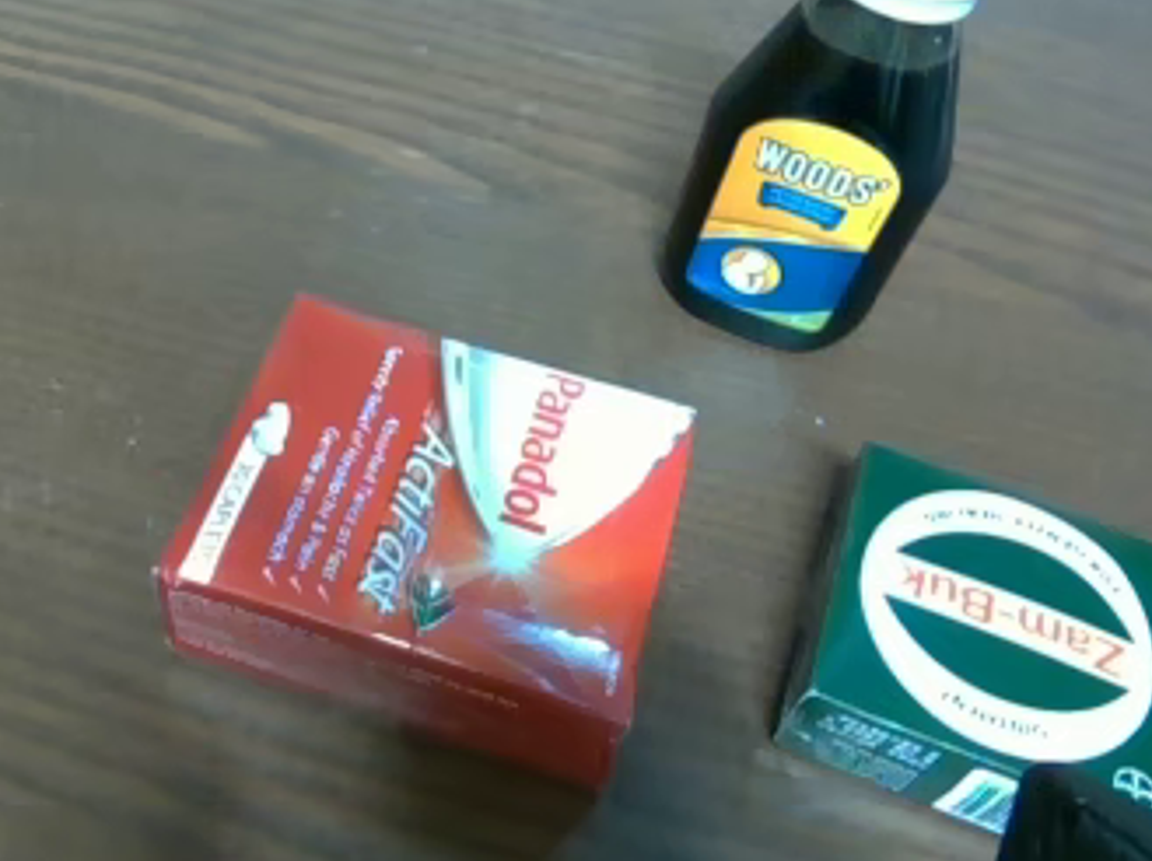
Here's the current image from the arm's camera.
Quick one: in the image, is the red box at pixel (414,554) right of the green Zam-Buk box at pixel (982,670) or left of it? -> left
To get to the bottle in this view, which way must the red box at pixel (414,554) slide, left or right? -> right
Is the red box at pixel (414,554) less than 5 inches wide? -> Yes
quick one: in the image, would the red box at pixel (414,554) go down or up to get to the bottle? -> up
